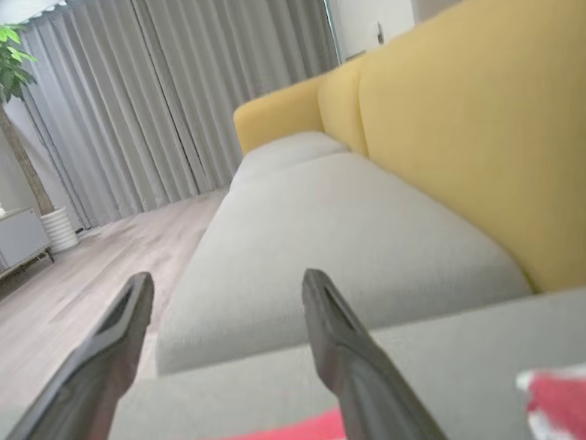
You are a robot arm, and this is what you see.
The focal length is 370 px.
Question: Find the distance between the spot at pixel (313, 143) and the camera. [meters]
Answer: approximately 2.002 m

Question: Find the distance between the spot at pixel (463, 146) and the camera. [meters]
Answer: approximately 0.704 m

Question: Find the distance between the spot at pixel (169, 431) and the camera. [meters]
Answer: approximately 0.297 m

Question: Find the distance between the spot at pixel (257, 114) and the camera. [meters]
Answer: approximately 2.705 m

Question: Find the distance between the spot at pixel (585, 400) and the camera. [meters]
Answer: approximately 0.212 m

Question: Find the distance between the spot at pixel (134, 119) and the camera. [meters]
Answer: approximately 3.435 m

